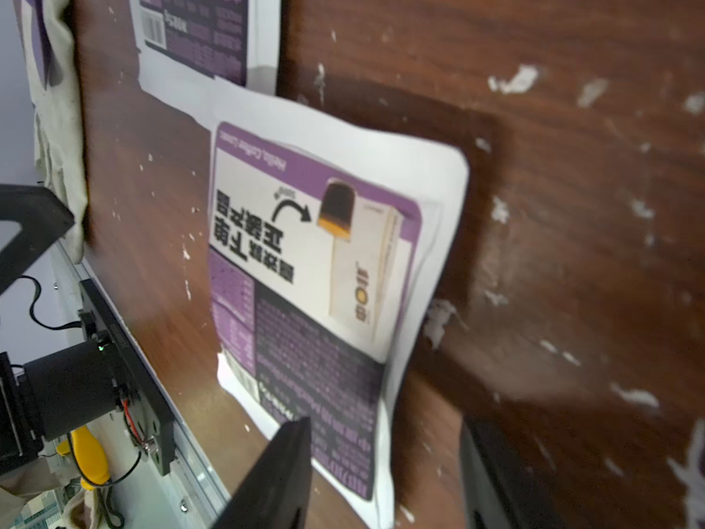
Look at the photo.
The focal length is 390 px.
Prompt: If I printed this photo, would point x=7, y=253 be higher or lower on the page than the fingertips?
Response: higher

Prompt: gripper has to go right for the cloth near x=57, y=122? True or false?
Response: false

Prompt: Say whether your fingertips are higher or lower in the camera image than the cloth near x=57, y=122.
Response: lower

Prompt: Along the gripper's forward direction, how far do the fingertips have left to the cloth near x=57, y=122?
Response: 242mm

